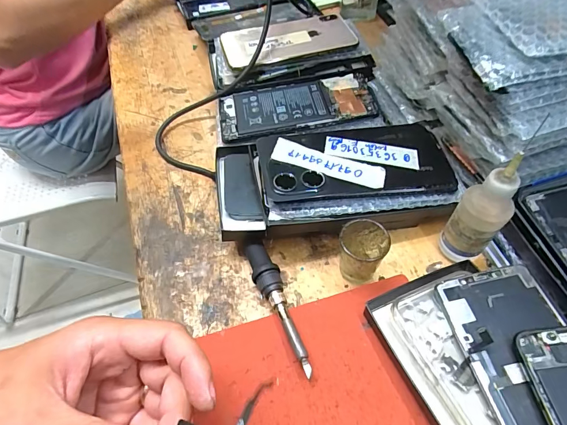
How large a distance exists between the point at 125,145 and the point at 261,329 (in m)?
0.26

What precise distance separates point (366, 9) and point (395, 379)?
1.628 feet

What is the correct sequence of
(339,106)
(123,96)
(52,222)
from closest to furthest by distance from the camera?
(339,106) < (123,96) < (52,222)

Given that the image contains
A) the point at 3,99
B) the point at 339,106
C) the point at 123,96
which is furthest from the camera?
the point at 3,99

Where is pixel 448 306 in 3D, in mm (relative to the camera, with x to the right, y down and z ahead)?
(121, 69, 264)

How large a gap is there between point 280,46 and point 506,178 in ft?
0.93

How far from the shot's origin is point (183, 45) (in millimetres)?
503

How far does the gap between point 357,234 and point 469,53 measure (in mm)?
149

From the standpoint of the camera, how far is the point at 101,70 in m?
0.65

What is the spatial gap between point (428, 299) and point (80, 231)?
3.834 feet

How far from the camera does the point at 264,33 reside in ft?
1.27

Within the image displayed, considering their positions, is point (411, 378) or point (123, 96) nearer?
point (411, 378)

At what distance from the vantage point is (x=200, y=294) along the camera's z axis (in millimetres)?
296

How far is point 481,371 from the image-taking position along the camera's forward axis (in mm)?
235

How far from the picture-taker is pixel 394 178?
29.6 centimetres

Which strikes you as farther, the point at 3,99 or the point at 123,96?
the point at 3,99

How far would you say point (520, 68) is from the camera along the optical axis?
0.23 metres

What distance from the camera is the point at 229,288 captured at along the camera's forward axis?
29.9cm

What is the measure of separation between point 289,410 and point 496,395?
13.1 centimetres

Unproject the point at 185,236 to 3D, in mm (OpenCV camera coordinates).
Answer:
(-89, 22, 327)

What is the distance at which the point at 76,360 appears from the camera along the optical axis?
7.39 inches

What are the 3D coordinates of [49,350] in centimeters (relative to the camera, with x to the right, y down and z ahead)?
(-12.2, 7.2, 18.8)

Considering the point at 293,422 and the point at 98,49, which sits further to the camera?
the point at 98,49
